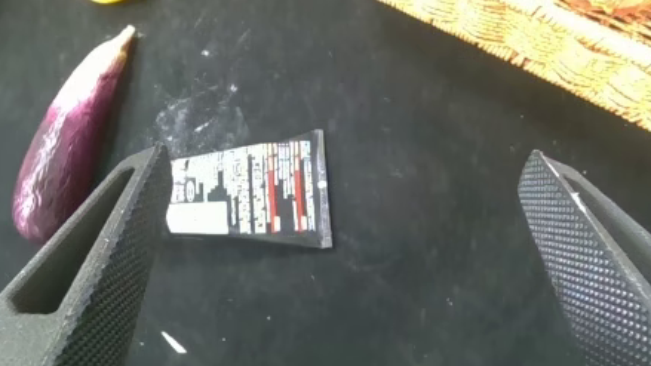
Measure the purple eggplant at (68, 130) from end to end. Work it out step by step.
Physical span ≈ 14.4 cm
Opposite edges: (37, 241), (90, 53)
Span in the image = √((90 - 37)² + (241 - 53)²) = 195 px
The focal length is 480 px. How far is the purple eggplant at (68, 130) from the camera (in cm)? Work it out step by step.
Distance = focal length · physical span / span in the image = 480 · 14.4 / 195 = 35.4 cm
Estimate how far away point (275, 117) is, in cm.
32.9
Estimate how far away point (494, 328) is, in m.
0.264
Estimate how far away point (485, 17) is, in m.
0.261
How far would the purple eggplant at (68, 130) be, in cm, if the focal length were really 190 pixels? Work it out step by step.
Distance = focal length · physical span / span in the image = 190 · 14.4 / 195 = 14.0 cm
